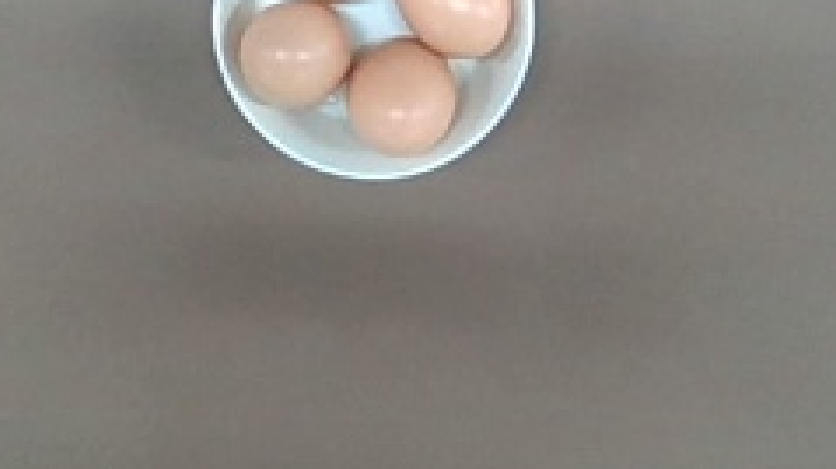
If the orange-brown egg at pixel [404, 92] and the white bowl at pixel [316, 141] were each laid flat in a case, which would need the longer case, the white bowl at pixel [316, 141] or the orange-brown egg at pixel [404, 92]? -> The white bowl.
If you wanted to hide one of these under the other, which would go underneath, the orange-brown egg at pixel [404, 92] or the white bowl at pixel [316, 141]? -> The orange-brown egg.
